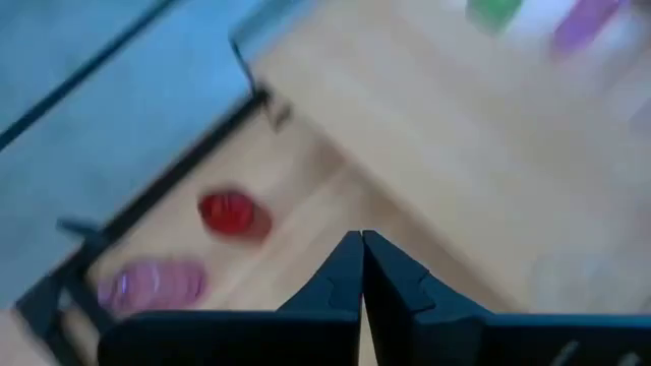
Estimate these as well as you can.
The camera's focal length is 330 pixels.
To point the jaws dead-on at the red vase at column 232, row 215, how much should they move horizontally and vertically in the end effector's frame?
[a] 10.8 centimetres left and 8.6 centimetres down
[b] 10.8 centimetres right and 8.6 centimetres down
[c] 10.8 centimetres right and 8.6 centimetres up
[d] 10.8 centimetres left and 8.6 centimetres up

[a]

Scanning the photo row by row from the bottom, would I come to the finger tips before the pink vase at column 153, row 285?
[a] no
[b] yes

[a]

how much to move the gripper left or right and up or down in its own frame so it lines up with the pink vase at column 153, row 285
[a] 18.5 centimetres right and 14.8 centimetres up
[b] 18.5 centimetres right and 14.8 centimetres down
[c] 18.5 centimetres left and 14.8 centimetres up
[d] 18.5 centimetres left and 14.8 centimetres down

[d]

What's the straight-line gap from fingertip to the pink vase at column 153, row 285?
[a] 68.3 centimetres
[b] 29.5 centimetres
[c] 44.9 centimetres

[b]

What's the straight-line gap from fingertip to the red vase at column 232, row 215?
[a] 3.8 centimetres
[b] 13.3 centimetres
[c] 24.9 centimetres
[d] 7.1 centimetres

[c]

